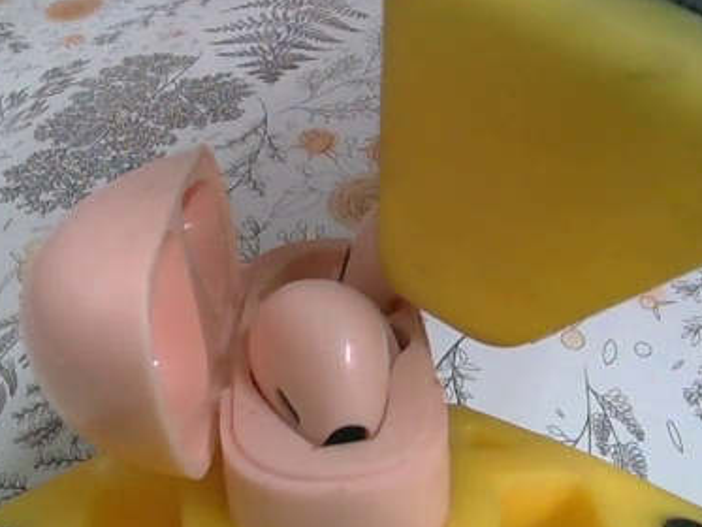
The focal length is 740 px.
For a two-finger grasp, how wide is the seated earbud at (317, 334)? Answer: 1.2 cm
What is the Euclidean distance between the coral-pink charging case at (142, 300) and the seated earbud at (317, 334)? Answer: 1.5 cm
